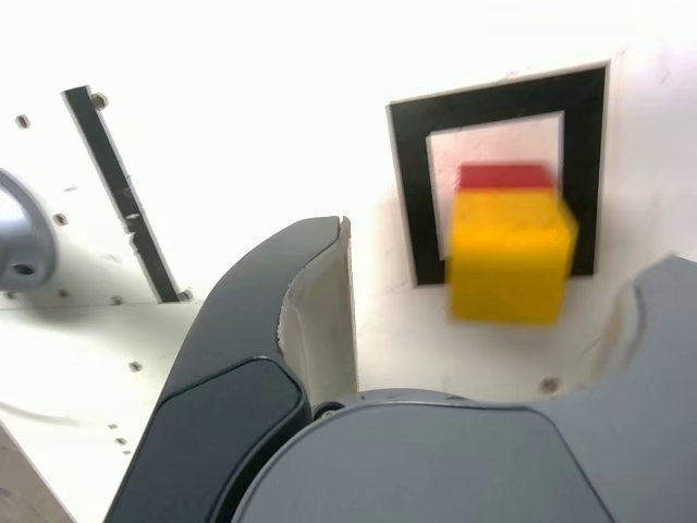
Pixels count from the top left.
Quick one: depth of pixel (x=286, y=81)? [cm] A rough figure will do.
roughly 22 cm
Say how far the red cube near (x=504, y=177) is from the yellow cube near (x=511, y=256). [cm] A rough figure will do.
roughly 6 cm
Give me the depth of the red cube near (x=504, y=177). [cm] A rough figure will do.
roughly 19 cm
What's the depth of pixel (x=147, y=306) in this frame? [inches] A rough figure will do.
roughly 13 in
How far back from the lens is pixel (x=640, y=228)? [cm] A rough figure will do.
roughly 21 cm
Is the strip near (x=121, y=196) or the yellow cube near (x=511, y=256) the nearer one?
the yellow cube
